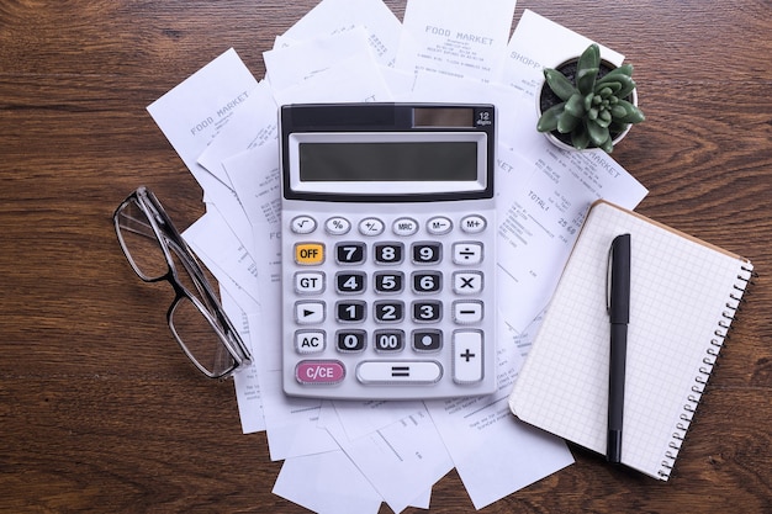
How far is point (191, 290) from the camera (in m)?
0.720
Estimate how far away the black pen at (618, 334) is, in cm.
70.3
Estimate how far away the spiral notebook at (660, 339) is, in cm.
71.8
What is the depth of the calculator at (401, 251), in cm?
69.4
